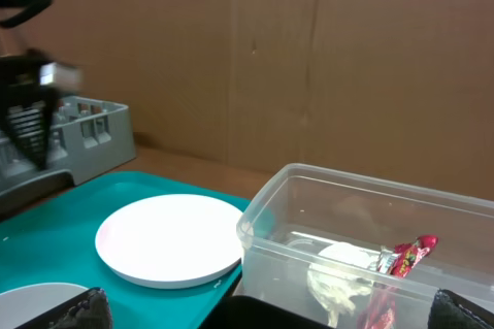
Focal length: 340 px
1. How far laterally do the gripper fingers have to travel to be aligned with the teal plastic tray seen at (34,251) in cm?
27.4 cm to the left
2. In the direction the gripper is pointing, how far off is the teal plastic tray in cm?
~24.5 cm
